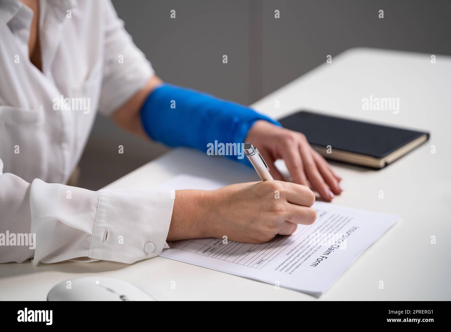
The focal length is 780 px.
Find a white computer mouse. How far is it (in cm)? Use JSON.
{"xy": [96, 290], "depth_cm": 73.8}
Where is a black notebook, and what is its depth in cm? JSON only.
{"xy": [354, 139], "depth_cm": 112.6}
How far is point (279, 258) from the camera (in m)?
0.84
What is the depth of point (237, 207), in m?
0.87
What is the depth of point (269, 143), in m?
1.06
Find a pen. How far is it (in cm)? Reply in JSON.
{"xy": [257, 162], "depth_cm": 87.1}
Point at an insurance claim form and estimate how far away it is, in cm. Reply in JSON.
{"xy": [285, 252], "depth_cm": 85.3}
